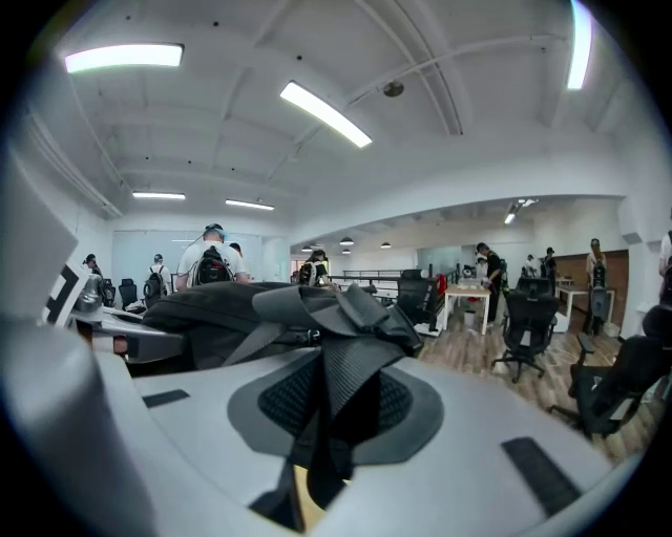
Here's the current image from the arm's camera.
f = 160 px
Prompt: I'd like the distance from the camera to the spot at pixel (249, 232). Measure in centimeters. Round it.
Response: 437

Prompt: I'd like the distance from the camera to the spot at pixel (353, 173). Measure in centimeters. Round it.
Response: 338

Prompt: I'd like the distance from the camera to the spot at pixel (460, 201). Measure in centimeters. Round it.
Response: 199

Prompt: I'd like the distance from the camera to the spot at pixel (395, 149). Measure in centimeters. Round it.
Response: 261

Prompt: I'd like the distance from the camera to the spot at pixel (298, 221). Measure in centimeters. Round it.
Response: 502

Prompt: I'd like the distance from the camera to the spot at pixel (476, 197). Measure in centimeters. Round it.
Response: 181

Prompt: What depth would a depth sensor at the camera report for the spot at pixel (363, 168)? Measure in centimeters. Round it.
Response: 316

